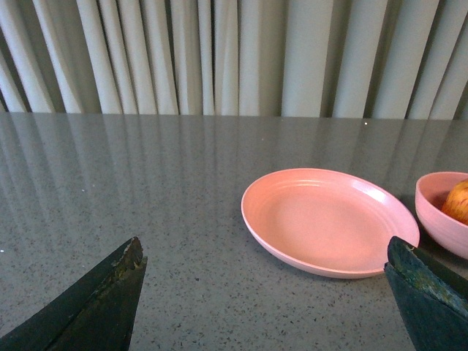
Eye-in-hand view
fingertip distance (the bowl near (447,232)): 267 millimeters
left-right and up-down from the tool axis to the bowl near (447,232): right: 198 millimeters; down: 114 millimeters
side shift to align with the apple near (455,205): right: 239 millimeters
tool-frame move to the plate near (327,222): right: 104 millimeters; down: 152 millimeters; forward: 202 millimeters
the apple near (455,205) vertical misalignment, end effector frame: down: 116 millimeters
